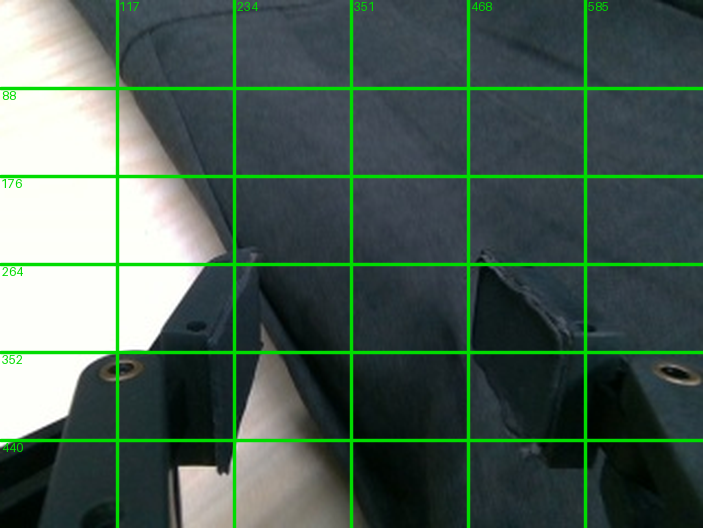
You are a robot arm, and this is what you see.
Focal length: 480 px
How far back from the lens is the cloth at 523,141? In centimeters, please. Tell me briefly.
It's 17.0 cm away.
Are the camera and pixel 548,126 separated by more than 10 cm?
yes
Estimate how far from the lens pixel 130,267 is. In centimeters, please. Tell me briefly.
Around 14.3 cm.
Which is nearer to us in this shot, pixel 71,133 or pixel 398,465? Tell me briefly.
Pixel 398,465.
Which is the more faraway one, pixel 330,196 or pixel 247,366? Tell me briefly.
My answer is pixel 330,196.
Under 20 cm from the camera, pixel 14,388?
yes
